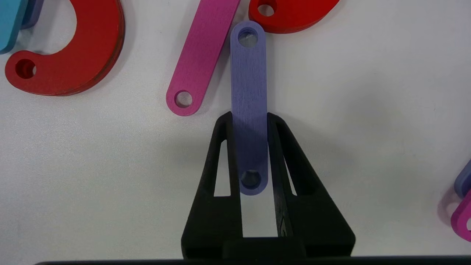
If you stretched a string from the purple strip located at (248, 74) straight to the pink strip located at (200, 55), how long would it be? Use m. About 0.03 metres
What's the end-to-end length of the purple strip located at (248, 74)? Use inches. About 3 inches
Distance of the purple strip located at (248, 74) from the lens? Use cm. About 11 centimetres
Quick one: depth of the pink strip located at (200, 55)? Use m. About 0.12 metres
